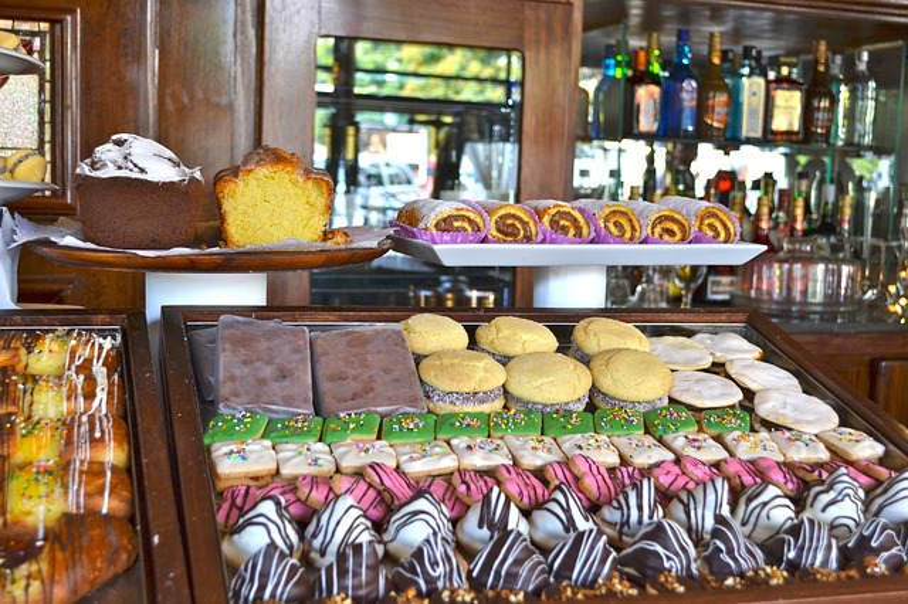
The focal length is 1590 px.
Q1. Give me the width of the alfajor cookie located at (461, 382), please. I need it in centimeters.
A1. 7.1 cm

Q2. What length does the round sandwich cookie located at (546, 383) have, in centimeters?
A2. 7.5 cm

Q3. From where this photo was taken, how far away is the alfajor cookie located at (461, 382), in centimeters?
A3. 135.6 cm

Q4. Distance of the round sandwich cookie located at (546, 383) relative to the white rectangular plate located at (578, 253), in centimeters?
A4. 22.0 cm

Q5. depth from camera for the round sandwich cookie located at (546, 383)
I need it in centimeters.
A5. 137.7 cm

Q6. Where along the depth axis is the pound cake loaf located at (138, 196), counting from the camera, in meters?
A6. 1.438 m

